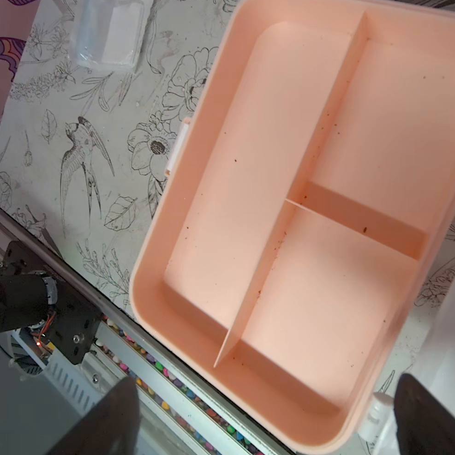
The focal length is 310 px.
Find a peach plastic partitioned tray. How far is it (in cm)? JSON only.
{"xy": [354, 101], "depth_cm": 18.7}
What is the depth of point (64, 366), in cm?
40.3
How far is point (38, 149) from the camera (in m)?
0.463
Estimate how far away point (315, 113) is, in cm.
19.5
